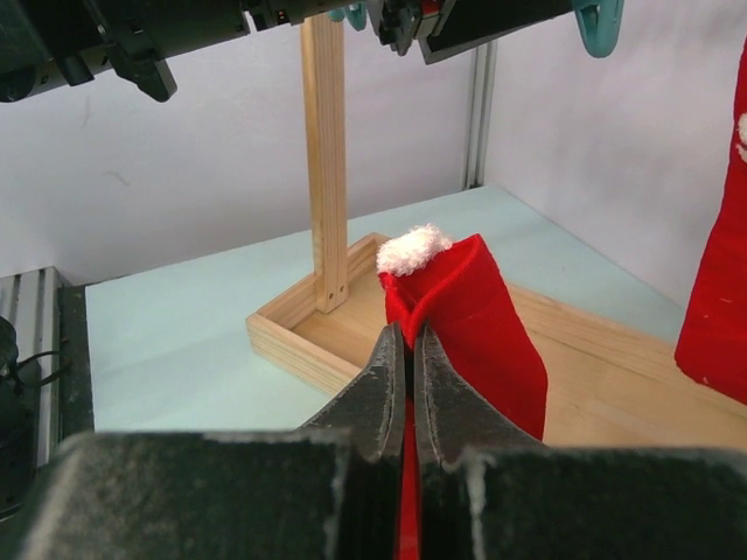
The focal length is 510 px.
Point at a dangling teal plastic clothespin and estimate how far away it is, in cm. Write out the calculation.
Position in the image: (601, 26)
Edges: (579, 29), (619, 29)
Size in the image = 619 - 579 = 40 px
True size ≈ 1.7 cm
Depth = focal length * true size / size in the image = 510 * 1.7 / 40 = 21.7 cm
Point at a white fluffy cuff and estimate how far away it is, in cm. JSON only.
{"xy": [405, 253], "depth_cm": 15.4}
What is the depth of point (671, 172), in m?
0.641
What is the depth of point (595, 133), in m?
0.731
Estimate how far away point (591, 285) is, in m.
0.720
